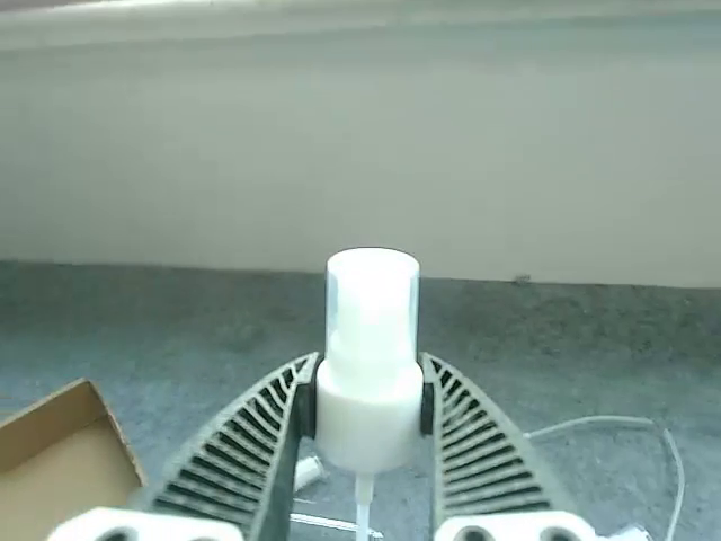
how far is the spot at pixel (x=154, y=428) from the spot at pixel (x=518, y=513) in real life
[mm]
Close to 392 mm.
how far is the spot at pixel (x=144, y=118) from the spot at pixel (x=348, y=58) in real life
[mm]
Close to 202 mm.
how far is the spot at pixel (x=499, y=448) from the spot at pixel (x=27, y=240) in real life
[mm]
Close to 663 mm.
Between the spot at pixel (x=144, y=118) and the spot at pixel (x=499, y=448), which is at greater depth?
I think the spot at pixel (x=144, y=118).
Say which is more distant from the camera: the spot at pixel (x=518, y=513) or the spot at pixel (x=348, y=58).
The spot at pixel (x=348, y=58) is the farther one.
